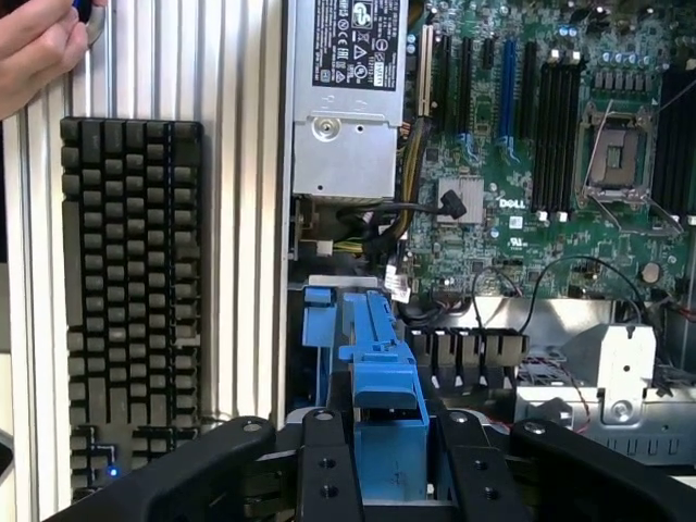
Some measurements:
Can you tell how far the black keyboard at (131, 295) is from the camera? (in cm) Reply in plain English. The distance between the lens and the black keyboard at (131, 295) is 39.4 cm.
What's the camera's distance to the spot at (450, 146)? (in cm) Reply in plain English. Relative to the camera, the spot at (450, 146) sits at a depth of 41.2 cm.
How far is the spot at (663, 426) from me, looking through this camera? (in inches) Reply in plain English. The distance from the camera to the spot at (663, 426) is 14.5 in.
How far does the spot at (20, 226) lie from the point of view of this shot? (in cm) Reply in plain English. The spot at (20, 226) sits 41.1 cm from the camera.
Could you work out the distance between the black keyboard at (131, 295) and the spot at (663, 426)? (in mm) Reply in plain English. The distance of the black keyboard at (131, 295) from the spot at (663, 426) is about 490 mm.
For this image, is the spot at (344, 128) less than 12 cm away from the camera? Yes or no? no
